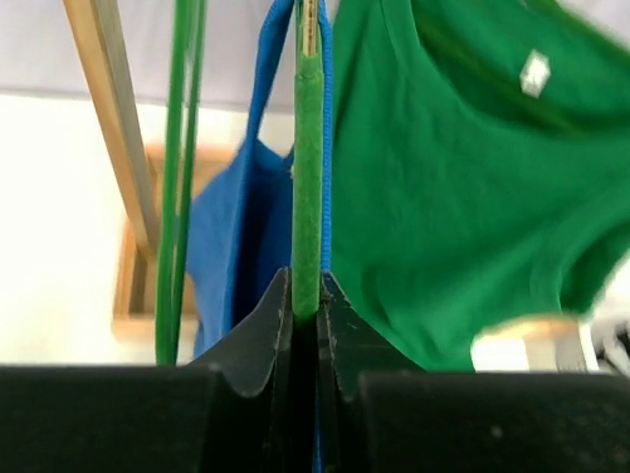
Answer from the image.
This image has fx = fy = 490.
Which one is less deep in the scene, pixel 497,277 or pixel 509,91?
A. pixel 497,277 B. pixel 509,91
B. pixel 509,91
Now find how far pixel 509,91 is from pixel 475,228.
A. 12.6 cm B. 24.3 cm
A. 12.6 cm
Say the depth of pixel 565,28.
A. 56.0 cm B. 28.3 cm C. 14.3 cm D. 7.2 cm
B. 28.3 cm
